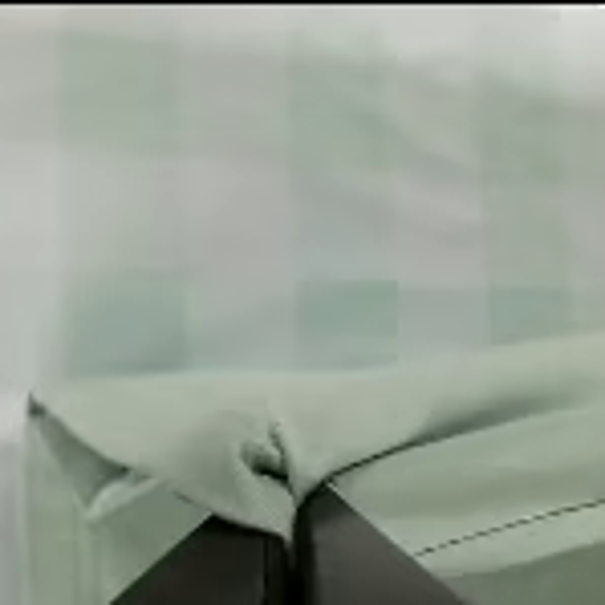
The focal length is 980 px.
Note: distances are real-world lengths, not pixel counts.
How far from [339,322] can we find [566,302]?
98 millimetres

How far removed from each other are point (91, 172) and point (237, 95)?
0.059m

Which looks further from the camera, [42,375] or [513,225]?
[513,225]

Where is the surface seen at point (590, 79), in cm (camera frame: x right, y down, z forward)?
(11.7, -9.1, 40.2)

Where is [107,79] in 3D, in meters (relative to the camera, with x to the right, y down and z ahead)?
(-0.063, -0.072, 0.320)

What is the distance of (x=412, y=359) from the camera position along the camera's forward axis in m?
0.347

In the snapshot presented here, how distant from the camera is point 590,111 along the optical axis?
1.310 ft

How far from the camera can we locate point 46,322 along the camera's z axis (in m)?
0.297

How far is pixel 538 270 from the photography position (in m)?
0.374

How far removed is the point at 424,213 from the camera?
0.358 m

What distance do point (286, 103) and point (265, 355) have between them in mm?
89

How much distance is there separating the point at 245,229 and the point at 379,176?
0.057m

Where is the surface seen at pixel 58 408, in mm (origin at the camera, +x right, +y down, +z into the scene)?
(-71, 31, 284)

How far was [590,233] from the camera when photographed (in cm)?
38.8

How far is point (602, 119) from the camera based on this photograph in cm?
40.1

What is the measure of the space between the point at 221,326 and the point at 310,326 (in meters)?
0.032

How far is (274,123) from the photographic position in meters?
0.340

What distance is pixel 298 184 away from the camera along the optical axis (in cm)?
34.0

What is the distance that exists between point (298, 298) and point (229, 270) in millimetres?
26

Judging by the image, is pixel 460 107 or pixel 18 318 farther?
pixel 460 107

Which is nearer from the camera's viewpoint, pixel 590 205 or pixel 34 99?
pixel 34 99
